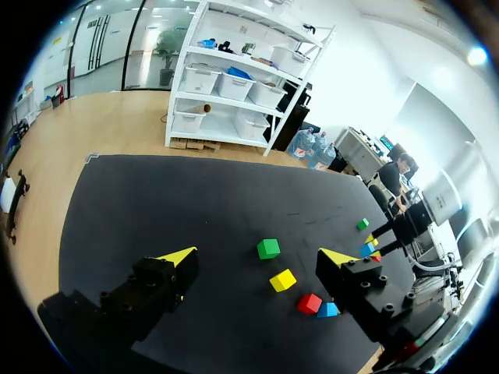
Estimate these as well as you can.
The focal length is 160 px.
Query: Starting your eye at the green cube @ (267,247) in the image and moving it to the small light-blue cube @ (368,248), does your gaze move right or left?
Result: right
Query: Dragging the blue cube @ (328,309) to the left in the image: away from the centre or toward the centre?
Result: toward the centre
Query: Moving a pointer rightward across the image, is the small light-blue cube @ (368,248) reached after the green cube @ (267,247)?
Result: yes
